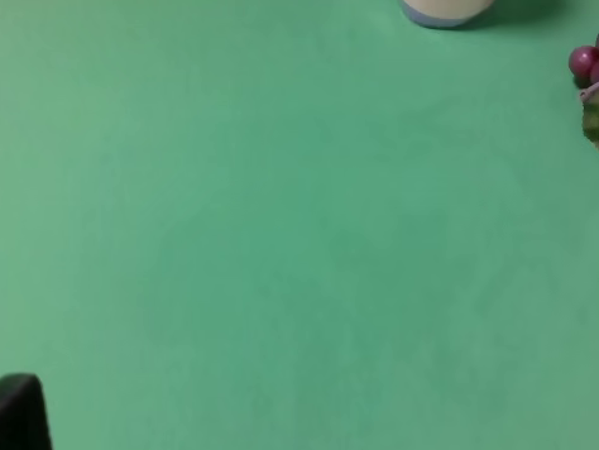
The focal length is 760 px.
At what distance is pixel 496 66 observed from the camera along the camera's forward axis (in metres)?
0.443

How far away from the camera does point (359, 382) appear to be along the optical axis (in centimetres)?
34.5

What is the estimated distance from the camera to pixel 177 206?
398mm

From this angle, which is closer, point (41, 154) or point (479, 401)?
point (479, 401)

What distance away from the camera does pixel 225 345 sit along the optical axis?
0.356m

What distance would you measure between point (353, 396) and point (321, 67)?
19.8 centimetres

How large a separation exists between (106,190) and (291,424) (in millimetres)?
159

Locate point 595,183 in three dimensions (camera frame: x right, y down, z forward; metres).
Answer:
(0.154, -0.021, 0.401)

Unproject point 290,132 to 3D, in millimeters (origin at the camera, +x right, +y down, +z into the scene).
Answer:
(-5, -51, 422)

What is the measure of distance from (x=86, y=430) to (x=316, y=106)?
0.210 meters

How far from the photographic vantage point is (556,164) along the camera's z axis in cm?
40.7

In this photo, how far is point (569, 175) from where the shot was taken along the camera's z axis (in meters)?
0.404

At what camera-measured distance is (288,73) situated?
17.51 inches

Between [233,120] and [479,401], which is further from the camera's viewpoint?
[233,120]

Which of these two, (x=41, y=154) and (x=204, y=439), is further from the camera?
(x=41, y=154)

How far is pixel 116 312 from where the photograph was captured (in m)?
0.366

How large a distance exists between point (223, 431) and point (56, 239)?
0.133 meters

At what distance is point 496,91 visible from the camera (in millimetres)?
434

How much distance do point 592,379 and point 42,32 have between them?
1.186ft

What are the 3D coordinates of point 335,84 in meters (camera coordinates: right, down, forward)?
(0.021, -0.081, 0.439)

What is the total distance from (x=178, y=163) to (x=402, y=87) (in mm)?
134
